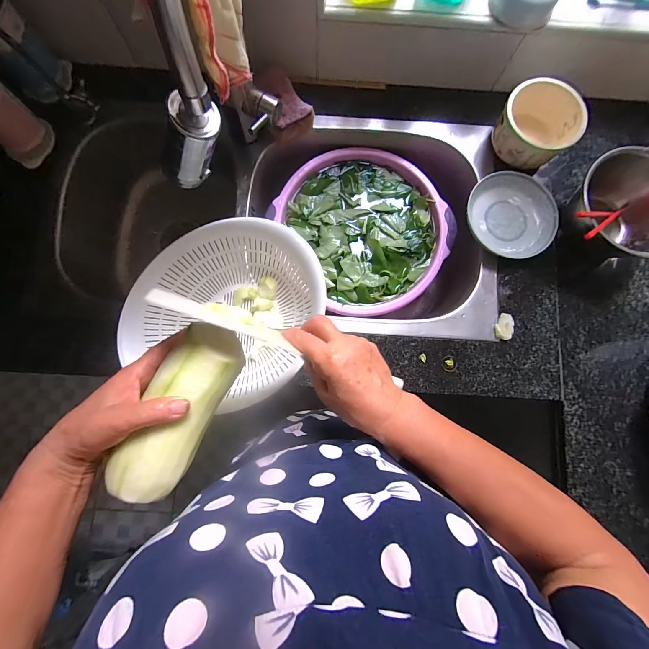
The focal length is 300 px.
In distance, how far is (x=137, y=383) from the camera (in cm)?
29.5

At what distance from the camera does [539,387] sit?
499 millimetres

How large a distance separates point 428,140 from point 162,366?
0.584 meters

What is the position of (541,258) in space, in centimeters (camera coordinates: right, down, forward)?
(36.8, -11.2, 51.6)

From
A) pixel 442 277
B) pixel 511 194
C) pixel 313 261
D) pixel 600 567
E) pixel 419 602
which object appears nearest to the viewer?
pixel 419 602

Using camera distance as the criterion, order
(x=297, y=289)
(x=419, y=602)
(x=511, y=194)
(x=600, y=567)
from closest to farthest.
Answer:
(x=419, y=602) → (x=600, y=567) → (x=297, y=289) → (x=511, y=194)

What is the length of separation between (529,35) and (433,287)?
43.4cm

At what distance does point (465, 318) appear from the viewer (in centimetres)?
50.8

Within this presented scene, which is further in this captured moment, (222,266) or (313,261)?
(222,266)

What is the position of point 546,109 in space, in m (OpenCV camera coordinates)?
(0.389, -0.377, 0.533)

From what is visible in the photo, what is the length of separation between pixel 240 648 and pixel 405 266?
0.542 metres

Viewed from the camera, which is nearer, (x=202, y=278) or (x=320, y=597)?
(x=320, y=597)

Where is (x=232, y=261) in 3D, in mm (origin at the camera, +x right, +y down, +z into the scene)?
(-146, -99, 482)

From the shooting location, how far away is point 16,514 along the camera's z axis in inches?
9.61

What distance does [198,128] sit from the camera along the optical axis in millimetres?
286

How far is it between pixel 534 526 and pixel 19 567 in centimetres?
41.6

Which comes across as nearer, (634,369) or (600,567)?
(600,567)

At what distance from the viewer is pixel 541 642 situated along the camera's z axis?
164mm

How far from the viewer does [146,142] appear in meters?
0.626

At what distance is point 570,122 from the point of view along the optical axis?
1.674 feet

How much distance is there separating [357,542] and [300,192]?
1.880 ft

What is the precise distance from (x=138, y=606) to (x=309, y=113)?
2.096ft

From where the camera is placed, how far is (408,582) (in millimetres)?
178
